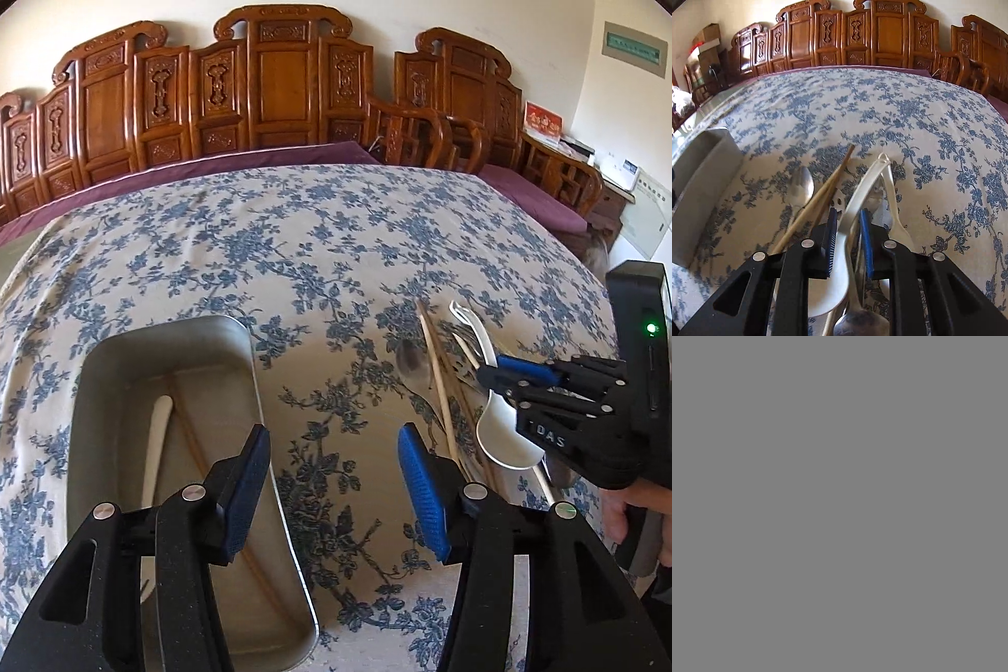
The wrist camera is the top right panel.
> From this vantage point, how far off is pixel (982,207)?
I'd say 12.3cm.
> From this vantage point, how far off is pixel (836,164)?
I'd say 18.9cm.
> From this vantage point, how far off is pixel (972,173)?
I'd say 15.5cm.
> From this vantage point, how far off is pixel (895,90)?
I'd say 33.1cm.
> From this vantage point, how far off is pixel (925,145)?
I'd say 19.8cm.
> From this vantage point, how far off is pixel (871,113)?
I'd say 26.1cm.
